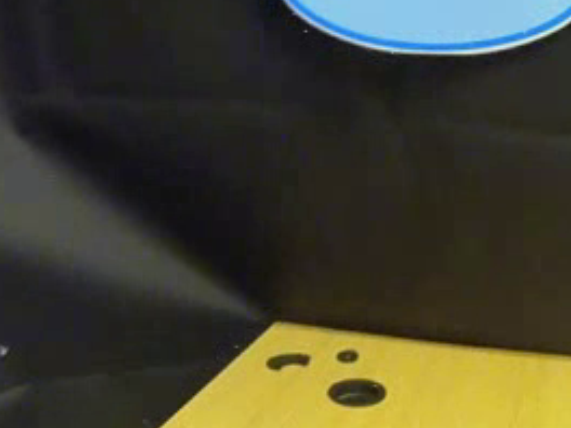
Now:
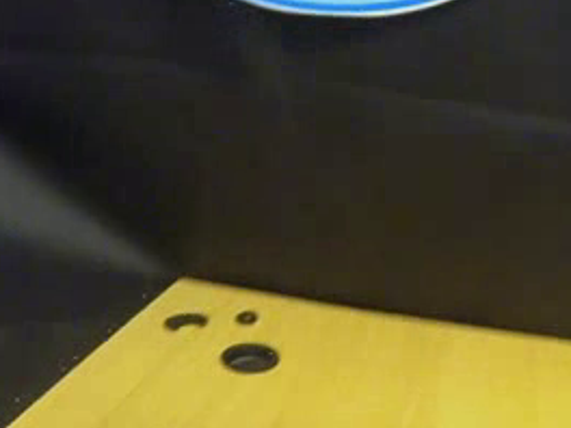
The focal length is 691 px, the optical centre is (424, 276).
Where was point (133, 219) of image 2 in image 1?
[233, 263]
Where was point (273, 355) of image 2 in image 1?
[379, 390]
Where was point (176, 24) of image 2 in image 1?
[277, 67]
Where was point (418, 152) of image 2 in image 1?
[519, 184]
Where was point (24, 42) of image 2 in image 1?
[121, 87]
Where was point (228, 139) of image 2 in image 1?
[331, 178]
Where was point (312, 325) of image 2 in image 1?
[414, 360]
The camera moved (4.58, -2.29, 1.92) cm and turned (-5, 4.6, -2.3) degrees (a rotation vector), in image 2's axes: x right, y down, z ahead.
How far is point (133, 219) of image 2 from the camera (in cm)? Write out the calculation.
Match in image 1: (233, 263)
Lens distortion: too large to triangulate
Estimated depth ≈ 66.3 cm
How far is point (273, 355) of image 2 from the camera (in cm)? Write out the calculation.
Match in image 1: (379, 390)
Lens distortion: too large to triangulate
Estimated depth ≈ 65.6 cm
